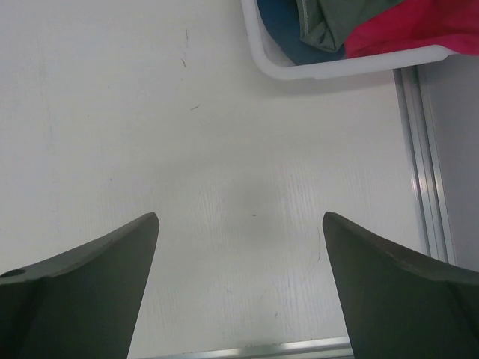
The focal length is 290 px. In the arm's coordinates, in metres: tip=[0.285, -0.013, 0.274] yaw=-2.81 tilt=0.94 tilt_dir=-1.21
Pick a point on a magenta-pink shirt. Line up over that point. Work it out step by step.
Magenta-pink shirt: at (419, 26)
Where the gripper would land: (249, 207)
Offset right in the picture ≈ 0.198 m
Offset up in the picture ≈ 0.206 m
Picture right, in the arm's axes = (cos(yaw), sin(yaw)) = (cos(-2.81), sin(-2.81)) = (-0.946, -0.326)
Picture up, in the arm's axes = (-sin(yaw), cos(yaw)) = (0.326, -0.946)
Move = offset right × picture right + offset up × picture up = 0.198 × (-0.946, -0.326) + 0.206 × (0.326, -0.946) = (-0.120, -0.259) m
Target = tip + move = (0.285, -0.013) + (-0.120, -0.259) = (0.165, -0.272) m
Length of the move = √((-0.120)² + (-0.259)²) = 0.285 m
Already lined up (within 0.02 m)? 0.285 ≥ 0.02, so no
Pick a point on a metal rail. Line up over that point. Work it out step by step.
Metal rail: at (422, 165)
Where the gripper would land: (249, 207)
Offset right in the picture ≈ 0.238 m
Offset up in the picture ≈ 0.056 m
Picture right, in the arm's axes = (cos(yaw), sin(yaw)) = (cos(-2.81), sin(-2.81)) = (-0.946, -0.326)
Picture up, in the arm's axes = (-sin(yaw), cos(yaw)) = (0.326, -0.946)
Move = offset right × picture right + offset up × picture up = 0.238 × (-0.946, -0.326) + 0.056 × (0.326, -0.946) = (-0.207, -0.131) m
Target = tip + move = (0.285, -0.013) + (-0.207, -0.131) = (0.078, -0.144) m
Length of the move = √((-0.207)² + (-0.131)²) = 0.245 m
Already lined up (within 0.02 m)? 0.245 ≥ 0.02, so no
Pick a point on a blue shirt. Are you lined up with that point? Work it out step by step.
Blue shirt: at (287, 34)
Where the gripper would land: (249, 207)
Offset right in the picture ≈ 0.049 m
Offset up in the picture ≈ 0.213 m
Picture right, in the arm's axes = (cos(yaw), sin(yaw)) = (cos(-2.81), sin(-2.81)) = (-0.946, -0.326)
Picture up, in the arm's axes = (-sin(yaw), cos(yaw)) = (0.326, -0.946)
Move = offset right × picture right + offset up × picture up = 0.049 × (-0.946, -0.326) + 0.213 × (0.326, -0.946) = (0.023, -0.217) m
Target = tip + move = (0.285, -0.013) + (0.023, -0.217) = (0.308, -0.230) m
Length of the move = √(0.023² + (-0.217)²) = 0.218 m
Lined up (within 0.02 m)? 0.218 ≥ 0.02, so no
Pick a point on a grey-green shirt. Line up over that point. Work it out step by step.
Grey-green shirt: at (338, 19)
Where the gripper would land: (249, 207)
Offset right in the picture ≈ 0.104 m
Offset up in the picture ≈ 0.214 m
Picture right, in the arm's axes = (cos(yaw), sin(yaw)) = (cos(-2.81), sin(-2.81)) = (-0.946, -0.326)
Picture up, in the arm's axes = (-sin(yaw), cos(yaw)) = (0.326, -0.946)
Move = offset right × picture right + offset up × picture up = 0.104 × (-0.946, -0.326) + 0.214 × (0.326, -0.946) = (-0.029, -0.236) m
Target = tip + move = (0.285, -0.013) + (-0.029, -0.236) = (0.256, -0.249) m
Length of the move = √((-0.029)² + (-0.236)²) = 0.238 m
Already lined up (within 0.02 m)? 0.238 ≥ 0.02, so no
